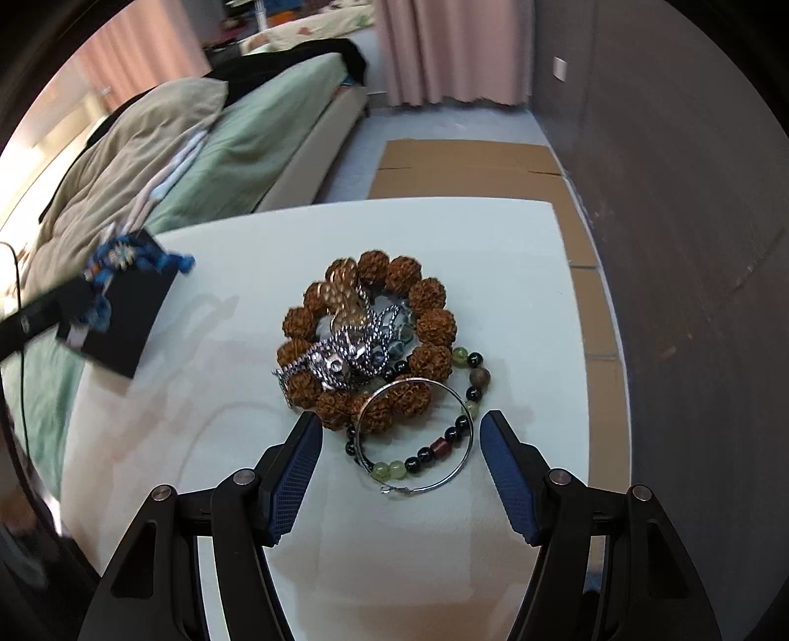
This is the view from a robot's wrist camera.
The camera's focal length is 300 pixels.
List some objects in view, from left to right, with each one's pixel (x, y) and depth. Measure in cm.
1. bed: [309, 112]; 66.2 cm
2. brown beaded bracelet: [309, 378]; 13.8 cm
3. brown cardboard sheet: [408, 168]; 96.4 cm
4. black green beaded bracelet: [480, 377]; 13.6 cm

